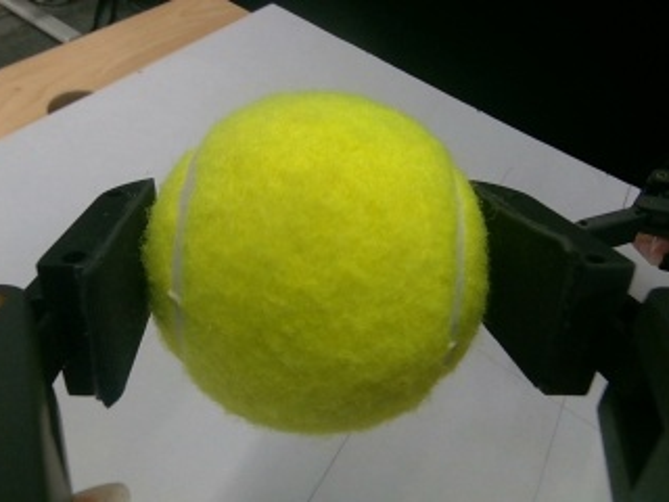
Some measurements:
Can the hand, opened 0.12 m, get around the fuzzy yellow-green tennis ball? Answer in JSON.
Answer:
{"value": true}
